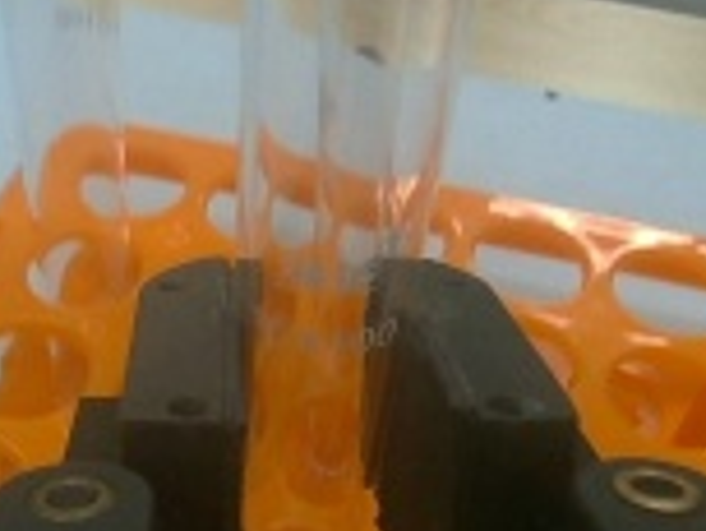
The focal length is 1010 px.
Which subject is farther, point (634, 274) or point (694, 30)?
point (694, 30)

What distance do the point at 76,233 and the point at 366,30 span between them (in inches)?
3.84

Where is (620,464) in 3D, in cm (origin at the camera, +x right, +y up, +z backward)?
(2.0, -1.5, -7.8)

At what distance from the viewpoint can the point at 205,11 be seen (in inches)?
13.87

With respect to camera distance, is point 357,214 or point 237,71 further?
point 237,71

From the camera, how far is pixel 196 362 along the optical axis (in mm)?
83

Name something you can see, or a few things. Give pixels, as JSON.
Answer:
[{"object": "glass tube", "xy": [357, 99]}]

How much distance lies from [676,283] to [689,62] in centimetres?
20.8

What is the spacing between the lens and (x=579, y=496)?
0.243ft

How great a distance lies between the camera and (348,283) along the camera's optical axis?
0.081 meters

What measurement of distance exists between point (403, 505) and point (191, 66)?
22.0 cm

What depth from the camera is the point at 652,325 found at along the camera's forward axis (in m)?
0.163

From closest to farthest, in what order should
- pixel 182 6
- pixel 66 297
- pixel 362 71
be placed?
1. pixel 362 71
2. pixel 66 297
3. pixel 182 6

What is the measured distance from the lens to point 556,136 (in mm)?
282

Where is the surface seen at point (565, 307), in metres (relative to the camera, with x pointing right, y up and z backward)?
(0.033, -0.007, -0.161)

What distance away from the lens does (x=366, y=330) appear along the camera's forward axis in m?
0.084

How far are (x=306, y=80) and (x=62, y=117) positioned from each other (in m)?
0.077

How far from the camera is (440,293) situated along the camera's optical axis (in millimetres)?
95
